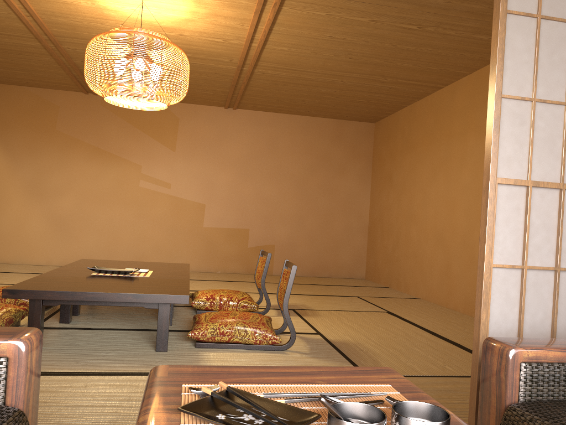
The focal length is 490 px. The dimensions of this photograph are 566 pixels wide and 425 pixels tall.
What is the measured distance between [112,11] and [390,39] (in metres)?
2.41

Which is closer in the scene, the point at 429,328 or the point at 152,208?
the point at 429,328

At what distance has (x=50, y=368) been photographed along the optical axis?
8.11ft

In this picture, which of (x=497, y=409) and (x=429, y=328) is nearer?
(x=497, y=409)

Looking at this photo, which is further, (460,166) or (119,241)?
(119,241)

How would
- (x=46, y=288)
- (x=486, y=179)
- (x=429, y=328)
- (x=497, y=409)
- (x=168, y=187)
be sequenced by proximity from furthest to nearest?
(x=168, y=187) > (x=429, y=328) > (x=46, y=288) > (x=486, y=179) > (x=497, y=409)

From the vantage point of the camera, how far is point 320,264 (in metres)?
7.71

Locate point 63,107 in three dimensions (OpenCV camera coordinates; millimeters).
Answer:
(-3125, -1641, 6987)

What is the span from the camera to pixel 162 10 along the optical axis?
405 cm

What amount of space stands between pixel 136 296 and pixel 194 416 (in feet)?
7.05

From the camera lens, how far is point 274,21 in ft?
13.6

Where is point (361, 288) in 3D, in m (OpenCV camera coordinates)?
(1.06, 0.89, 6.64)

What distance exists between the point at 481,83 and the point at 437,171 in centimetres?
114

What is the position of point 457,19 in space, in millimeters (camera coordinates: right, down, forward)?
(1381, -1603, 3869)

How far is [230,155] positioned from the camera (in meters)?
7.43

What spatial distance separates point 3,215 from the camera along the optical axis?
22.5 ft

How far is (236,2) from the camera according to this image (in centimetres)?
382

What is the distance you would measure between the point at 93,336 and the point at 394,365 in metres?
1.91

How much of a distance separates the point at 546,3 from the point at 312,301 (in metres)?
3.31

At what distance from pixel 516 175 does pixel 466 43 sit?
6.76ft

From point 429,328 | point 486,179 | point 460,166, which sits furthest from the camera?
point 460,166

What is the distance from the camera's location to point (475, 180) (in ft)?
16.2

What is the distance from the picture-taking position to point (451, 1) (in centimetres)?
359
